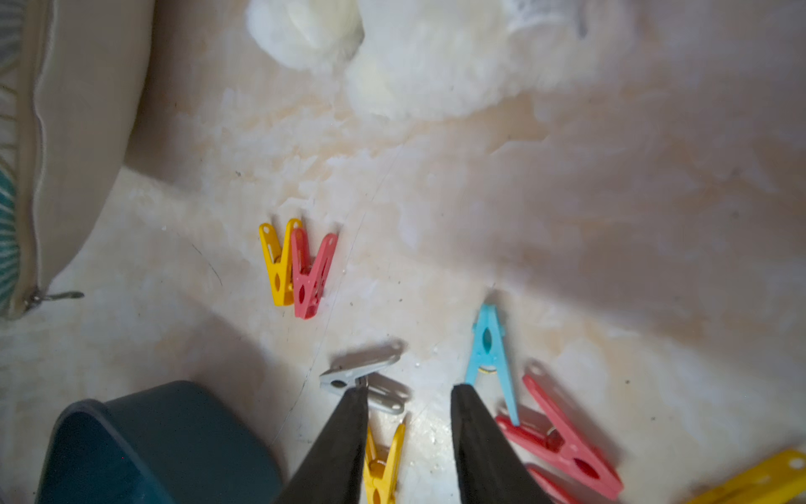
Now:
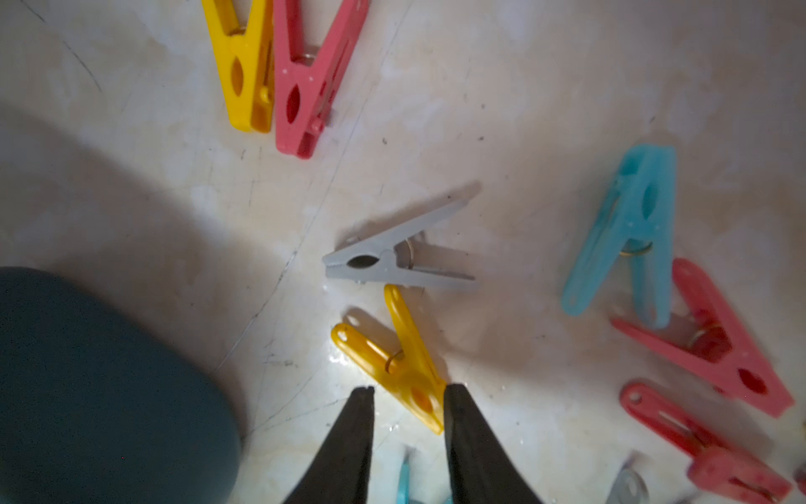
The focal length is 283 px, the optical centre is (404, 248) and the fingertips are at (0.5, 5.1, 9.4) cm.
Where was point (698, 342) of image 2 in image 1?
[549, 436]
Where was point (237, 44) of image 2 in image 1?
[277, 267]
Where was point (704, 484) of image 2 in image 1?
out of view
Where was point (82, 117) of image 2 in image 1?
[213, 298]
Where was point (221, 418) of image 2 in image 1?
[273, 476]
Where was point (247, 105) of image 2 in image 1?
[282, 294]
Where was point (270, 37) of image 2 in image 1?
[291, 262]
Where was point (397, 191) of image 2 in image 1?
[360, 332]
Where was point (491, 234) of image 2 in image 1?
[414, 357]
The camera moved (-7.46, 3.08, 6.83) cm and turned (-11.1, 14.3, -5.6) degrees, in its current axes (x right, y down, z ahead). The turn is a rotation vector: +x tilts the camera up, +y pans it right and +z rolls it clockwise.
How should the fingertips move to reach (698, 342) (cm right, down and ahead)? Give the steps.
In image 1: (549, 436)
Lens distortion: small
With the camera's turn undone = (549, 436) rotated by (11.1, -14.3, 5.6) degrees = (446, 362)
Shift in x = 446 - 698 = -252 px
Pixels from centre = 446 - 404 = 42 px
Depth = (focal length * move right - pixels from centre * move ahead) / shift = (283 * (-7.46) - 42 * 6.83) / (-252) = (-2111.18 - 286.86) / (-252) = -2398.04 / (-252) = 9.5 cm
Right of the camera: about 9.9 cm
Down from the camera: about 3.0 cm
Offset = (right, down, depth) - fingertips = (9.9, 3.0, 9.5) - (0.5, 5.1, 9.4) = (9.4, -2.1, 0.1) cm
Between the fingers? no
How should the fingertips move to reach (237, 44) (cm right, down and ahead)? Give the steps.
In image 1: (277, 267)
Lens distortion: small, but non-square pixels can throw off triangulation
Estimated depth: about 9.5 cm
Right of the camera: about -5.7 cm
Down from the camera: about -6.4 cm
Offset = (right, down, depth) - fingertips = (-5.7, -6.4, 9.5) - (0.5, 5.1, 9.4) = (-6.2, -11.5, 0.1) cm
Between the fingers? no
